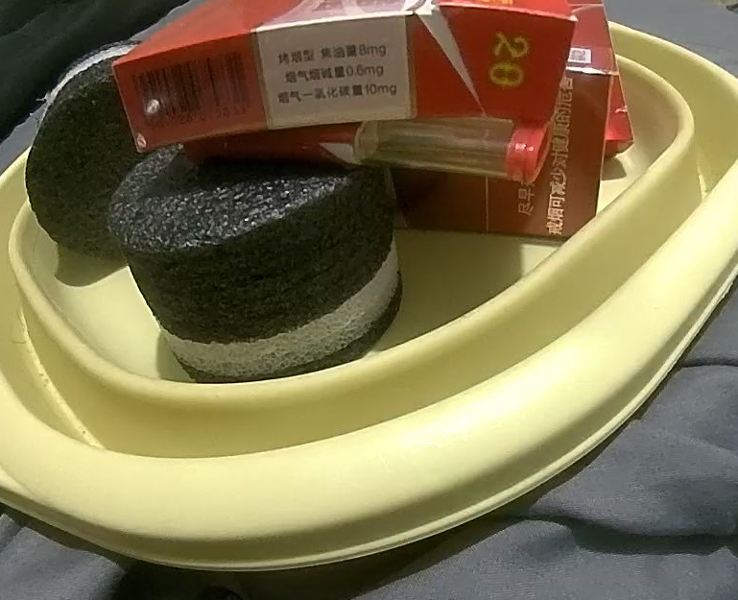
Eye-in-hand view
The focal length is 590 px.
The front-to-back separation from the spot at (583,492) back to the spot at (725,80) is 66 millimetres.
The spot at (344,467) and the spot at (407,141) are 71 millimetres apart.
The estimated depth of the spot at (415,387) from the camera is 114 millimetres.
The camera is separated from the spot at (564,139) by 157 millimetres.
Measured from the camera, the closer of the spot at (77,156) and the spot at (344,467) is the spot at (344,467).
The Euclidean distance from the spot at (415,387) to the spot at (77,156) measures 149 millimetres.
